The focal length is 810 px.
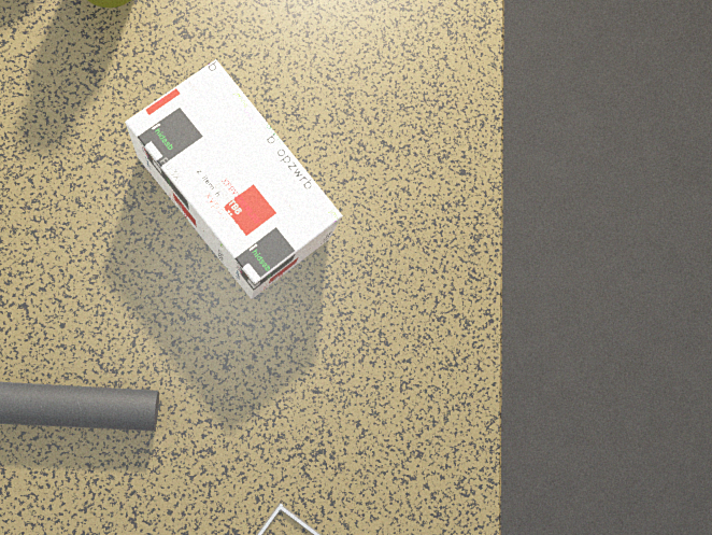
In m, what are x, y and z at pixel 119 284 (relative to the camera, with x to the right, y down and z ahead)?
(-0.152, 0.011, 0.523)

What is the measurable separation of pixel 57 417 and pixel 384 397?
0.20m

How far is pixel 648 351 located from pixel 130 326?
1285mm

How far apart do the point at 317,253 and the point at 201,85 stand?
0.14m

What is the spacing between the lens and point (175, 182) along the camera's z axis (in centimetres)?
47.0

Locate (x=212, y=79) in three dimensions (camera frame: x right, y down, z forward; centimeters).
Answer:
(-8.5, -11.2, 48.5)

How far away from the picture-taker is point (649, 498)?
152.9 centimetres

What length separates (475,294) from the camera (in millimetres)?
559

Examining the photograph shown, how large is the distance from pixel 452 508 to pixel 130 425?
0.21 metres

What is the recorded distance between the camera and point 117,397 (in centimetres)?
48.8

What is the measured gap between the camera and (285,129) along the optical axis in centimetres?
55.9

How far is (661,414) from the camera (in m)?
1.56

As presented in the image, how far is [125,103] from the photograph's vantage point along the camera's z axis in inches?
21.43

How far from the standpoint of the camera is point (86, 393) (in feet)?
1.60

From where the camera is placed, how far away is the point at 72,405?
0.48m

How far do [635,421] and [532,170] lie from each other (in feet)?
1.72

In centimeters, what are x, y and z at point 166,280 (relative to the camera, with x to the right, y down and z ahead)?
(-12.4, 0.8, 52.8)

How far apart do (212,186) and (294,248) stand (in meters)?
0.06
